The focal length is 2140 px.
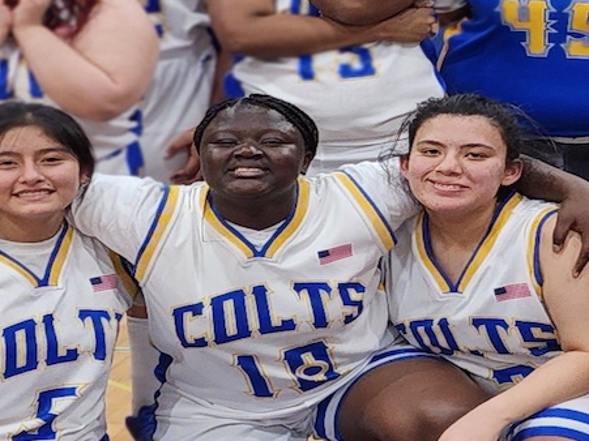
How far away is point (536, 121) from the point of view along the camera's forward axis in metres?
4.05

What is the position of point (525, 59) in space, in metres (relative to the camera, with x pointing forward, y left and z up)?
(4.04, -0.44, 0.31)

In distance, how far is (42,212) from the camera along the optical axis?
11.0 ft

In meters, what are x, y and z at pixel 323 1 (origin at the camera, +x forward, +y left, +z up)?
(3.86, -0.05, 0.40)

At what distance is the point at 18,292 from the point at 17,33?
59cm

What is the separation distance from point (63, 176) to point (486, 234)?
27.7 inches

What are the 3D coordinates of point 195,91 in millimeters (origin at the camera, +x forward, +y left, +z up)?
(4269, 198, 257)

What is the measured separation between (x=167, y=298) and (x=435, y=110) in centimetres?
53

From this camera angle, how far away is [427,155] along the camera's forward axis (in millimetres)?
3375

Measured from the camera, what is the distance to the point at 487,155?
336 centimetres

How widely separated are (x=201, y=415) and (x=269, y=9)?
0.82 metres

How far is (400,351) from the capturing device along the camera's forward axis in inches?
144

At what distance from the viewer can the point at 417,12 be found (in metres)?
3.97

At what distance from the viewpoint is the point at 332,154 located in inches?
156

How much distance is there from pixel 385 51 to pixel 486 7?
8.9 inches

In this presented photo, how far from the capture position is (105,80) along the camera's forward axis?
3.80 metres

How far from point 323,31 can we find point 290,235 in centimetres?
60

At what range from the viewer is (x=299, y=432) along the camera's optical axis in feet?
12.1
